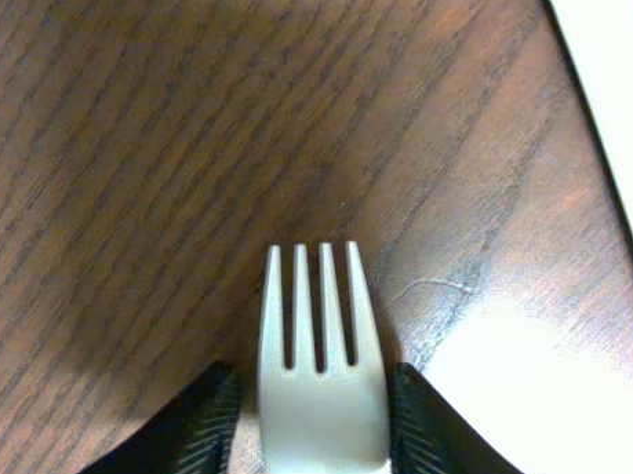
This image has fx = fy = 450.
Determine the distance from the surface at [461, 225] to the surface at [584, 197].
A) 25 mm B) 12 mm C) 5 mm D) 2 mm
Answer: A
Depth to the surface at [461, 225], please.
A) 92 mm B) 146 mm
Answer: A
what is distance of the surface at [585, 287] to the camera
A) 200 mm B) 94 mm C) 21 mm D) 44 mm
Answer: B
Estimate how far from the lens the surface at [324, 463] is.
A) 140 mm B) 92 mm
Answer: B
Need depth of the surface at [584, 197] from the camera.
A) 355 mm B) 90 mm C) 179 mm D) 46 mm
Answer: B
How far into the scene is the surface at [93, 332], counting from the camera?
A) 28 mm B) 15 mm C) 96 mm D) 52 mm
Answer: C
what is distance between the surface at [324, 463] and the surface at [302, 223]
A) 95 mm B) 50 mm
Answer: B
